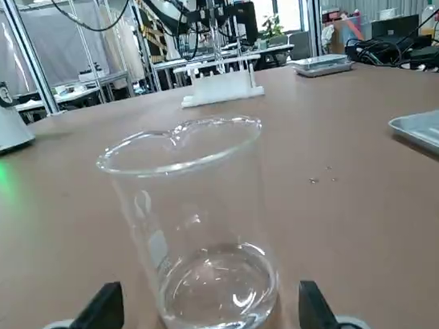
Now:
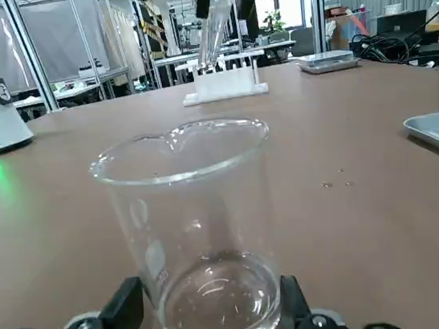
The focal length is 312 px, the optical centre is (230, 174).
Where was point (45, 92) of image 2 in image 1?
[45, 96]
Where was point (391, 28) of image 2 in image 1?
[385, 32]
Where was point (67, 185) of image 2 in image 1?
[68, 184]
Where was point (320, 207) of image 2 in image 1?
[306, 201]
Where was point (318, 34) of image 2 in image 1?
[314, 38]
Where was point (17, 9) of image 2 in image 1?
[18, 13]
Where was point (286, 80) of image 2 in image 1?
[282, 83]
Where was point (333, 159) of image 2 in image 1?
[321, 157]
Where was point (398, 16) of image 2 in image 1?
[392, 21]
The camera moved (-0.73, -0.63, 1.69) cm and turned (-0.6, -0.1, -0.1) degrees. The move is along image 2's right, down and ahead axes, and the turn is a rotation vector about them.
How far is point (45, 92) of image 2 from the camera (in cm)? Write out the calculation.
Match in image 1: (45, 96)
Lens distortion: small
With the camera's turn undone = (45, 96) rotated by (0.6, 0.1, 0.1) degrees = (45, 92)
Disparity in x = 45 - 45 = 0 px, too small to triangulate
Depth ≈ 126.8 cm
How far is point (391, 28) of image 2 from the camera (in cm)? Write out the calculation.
Match in image 1: (385, 32)
Lens distortion: small
With the camera's turn undone = (385, 32) rotated by (0.6, 0.1, 0.1) degrees = (387, 28)
Disparity in x = 387 - 391 = -4 px, too small to triangulate
Depth ≈ 108.9 cm
